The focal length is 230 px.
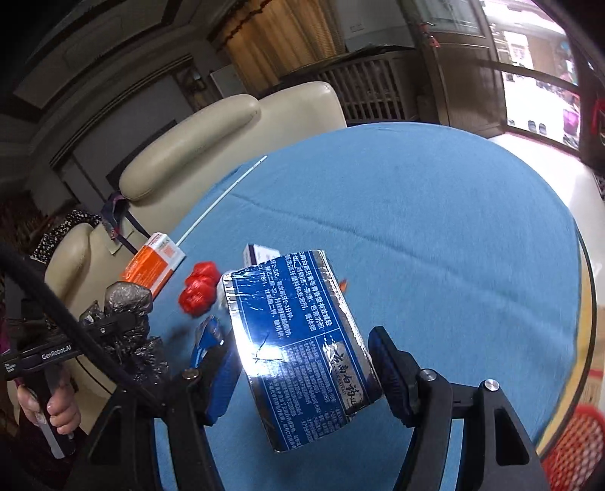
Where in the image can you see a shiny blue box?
[303, 340]

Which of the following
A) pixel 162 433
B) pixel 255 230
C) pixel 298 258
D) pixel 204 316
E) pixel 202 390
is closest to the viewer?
pixel 202 390

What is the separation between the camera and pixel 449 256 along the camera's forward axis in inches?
8.45

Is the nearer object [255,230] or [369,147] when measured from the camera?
[255,230]

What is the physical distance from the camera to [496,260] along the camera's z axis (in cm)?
18.5

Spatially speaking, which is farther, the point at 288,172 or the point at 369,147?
the point at 288,172

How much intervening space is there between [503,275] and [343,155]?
0.414 meters

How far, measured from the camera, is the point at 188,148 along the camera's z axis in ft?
1.817

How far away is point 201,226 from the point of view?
51.5cm

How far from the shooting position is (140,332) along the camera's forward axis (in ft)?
0.597

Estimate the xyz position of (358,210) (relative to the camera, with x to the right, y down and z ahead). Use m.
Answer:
(0.074, -0.081, 0.322)

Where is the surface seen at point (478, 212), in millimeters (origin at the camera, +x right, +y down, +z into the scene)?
(220, -69, 232)

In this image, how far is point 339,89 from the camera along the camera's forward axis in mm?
1735

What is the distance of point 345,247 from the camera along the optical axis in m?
0.285

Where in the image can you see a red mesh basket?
[575,450]

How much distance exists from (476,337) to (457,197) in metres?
0.202

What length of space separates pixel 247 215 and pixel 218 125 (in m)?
0.384

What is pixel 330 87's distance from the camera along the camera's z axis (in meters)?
0.768

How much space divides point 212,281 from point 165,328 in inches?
4.95
